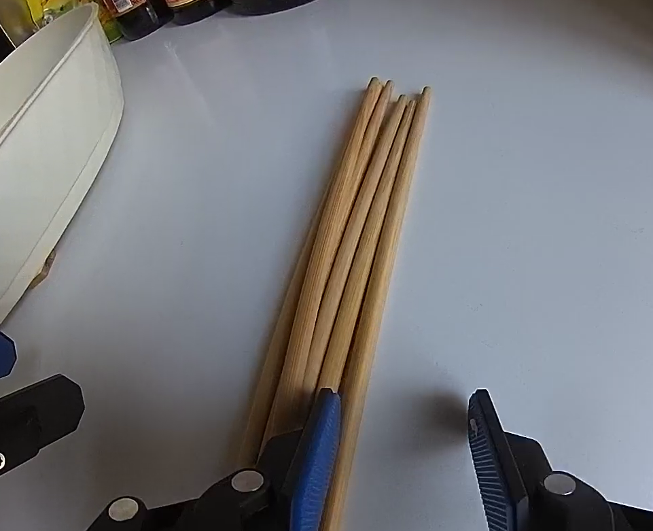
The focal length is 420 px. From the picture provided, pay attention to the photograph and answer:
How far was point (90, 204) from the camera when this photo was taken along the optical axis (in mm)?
224

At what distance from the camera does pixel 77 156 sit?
198 millimetres

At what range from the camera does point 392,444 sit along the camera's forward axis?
4.71 inches

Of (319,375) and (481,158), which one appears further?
(481,158)

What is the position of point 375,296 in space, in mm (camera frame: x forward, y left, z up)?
(140, -16, -10)

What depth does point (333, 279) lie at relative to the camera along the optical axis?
5.71 inches

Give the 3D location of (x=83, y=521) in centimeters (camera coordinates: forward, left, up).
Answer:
(13.1, 11.0, -10.1)

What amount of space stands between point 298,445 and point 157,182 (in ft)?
0.560

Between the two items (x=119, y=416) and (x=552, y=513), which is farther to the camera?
(x=119, y=416)

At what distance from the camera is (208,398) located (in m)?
0.144

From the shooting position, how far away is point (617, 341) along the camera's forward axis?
4.51 inches

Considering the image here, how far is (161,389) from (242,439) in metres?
0.043

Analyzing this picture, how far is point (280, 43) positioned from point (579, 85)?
7.44 inches

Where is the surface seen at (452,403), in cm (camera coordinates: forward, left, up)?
(12.1, -3.9, -4.3)

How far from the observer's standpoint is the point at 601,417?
105mm

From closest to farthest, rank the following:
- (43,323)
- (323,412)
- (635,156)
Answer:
1. (323,412)
2. (635,156)
3. (43,323)

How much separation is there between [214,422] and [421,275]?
0.091m

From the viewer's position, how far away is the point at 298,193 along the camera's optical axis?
0.588 ft

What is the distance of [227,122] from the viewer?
0.221 meters

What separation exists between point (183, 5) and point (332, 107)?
0.758 ft

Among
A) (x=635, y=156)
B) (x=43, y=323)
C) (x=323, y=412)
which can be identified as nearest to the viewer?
(x=323, y=412)

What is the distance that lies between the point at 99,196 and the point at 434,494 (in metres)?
0.234
